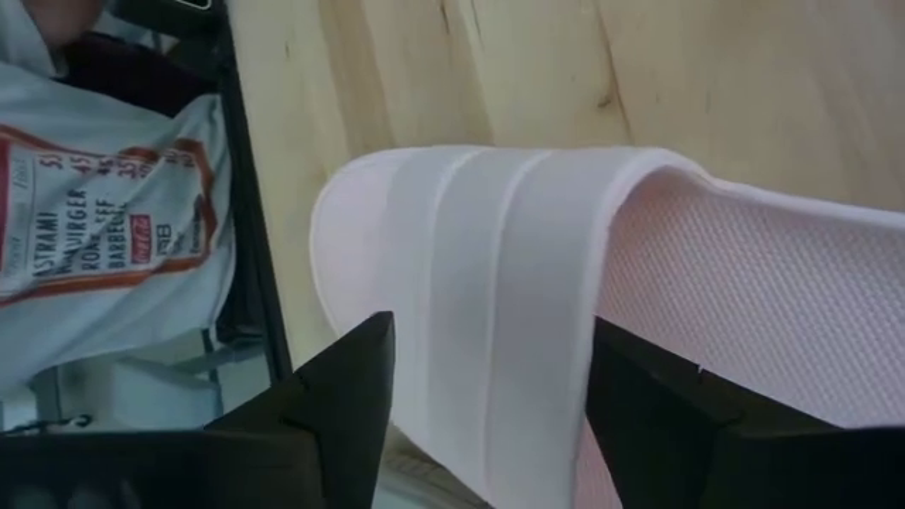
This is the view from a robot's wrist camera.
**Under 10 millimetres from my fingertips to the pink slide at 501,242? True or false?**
False.

